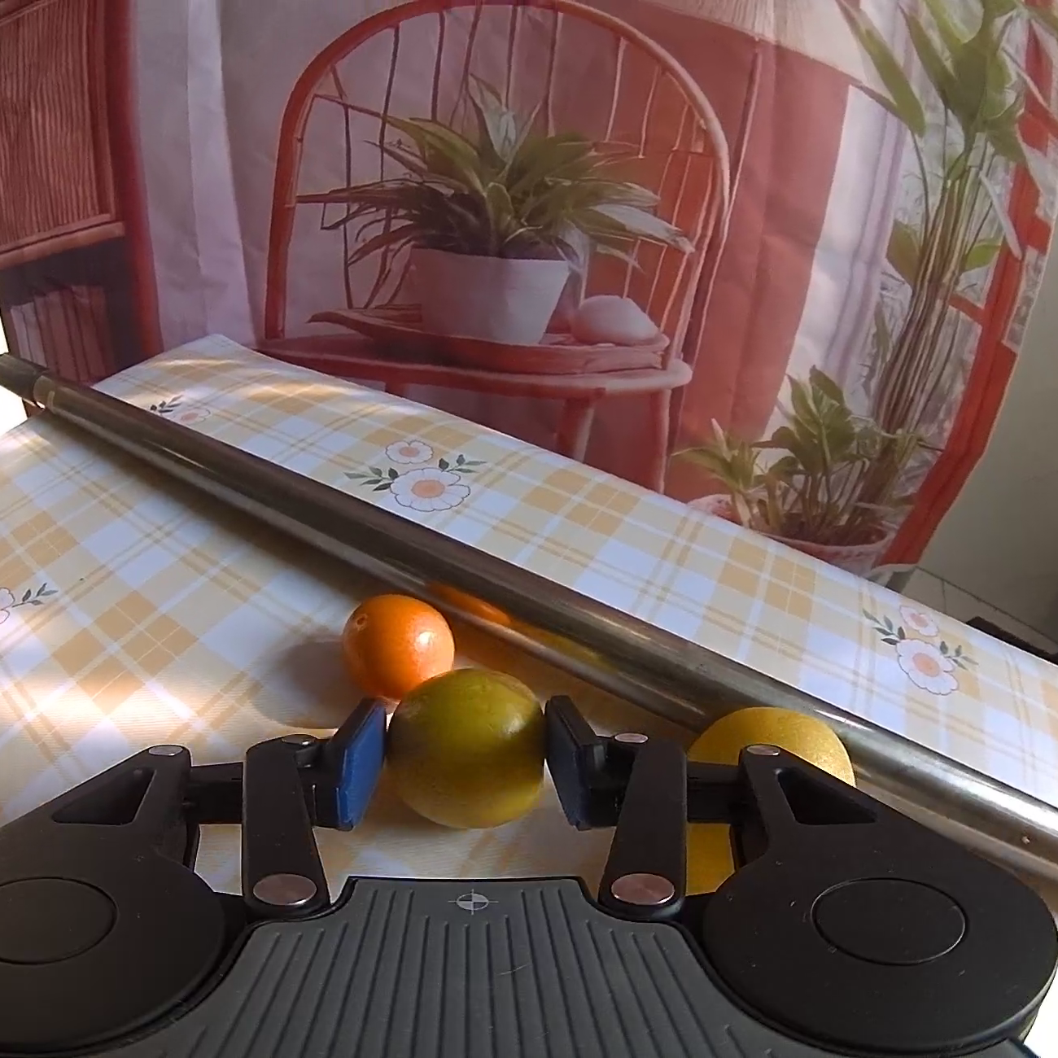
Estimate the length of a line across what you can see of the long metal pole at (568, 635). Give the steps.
Real span ≈ 2.6 cm
Edge pixels: (556, 665), (586, 596)
Span in the image = √((586 − 556)² + (665 − 596)²) = 75 px
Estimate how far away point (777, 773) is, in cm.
8.1
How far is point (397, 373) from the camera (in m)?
0.558
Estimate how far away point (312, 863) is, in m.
0.063
